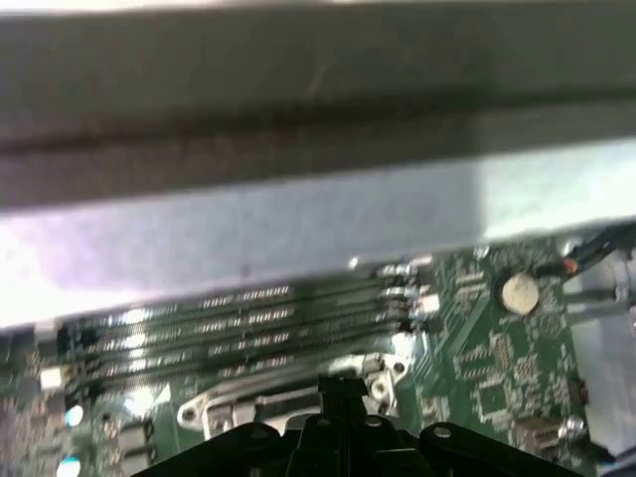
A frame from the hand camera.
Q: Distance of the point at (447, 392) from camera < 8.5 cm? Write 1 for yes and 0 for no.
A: 0
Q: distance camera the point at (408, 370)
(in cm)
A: Measured from the camera, the point at (408, 370) is 18.5 cm away.
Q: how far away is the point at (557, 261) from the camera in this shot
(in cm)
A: The estimated depth of the point at (557, 261) from the camera is 19.1 cm.
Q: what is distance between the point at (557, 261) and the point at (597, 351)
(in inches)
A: The distance of the point at (557, 261) from the point at (597, 351) is about 2.9 in.
